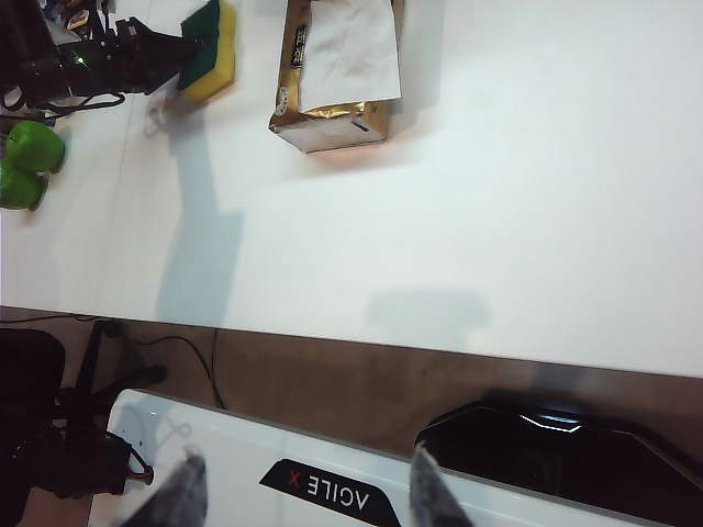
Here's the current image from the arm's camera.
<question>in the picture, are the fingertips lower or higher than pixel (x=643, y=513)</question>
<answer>higher</answer>
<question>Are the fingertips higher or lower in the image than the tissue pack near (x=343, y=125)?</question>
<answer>lower</answer>
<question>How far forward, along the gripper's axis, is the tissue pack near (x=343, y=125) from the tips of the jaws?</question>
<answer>about 35.5 cm</answer>
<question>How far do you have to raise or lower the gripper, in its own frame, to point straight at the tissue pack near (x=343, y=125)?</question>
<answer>down 4.0 cm</answer>
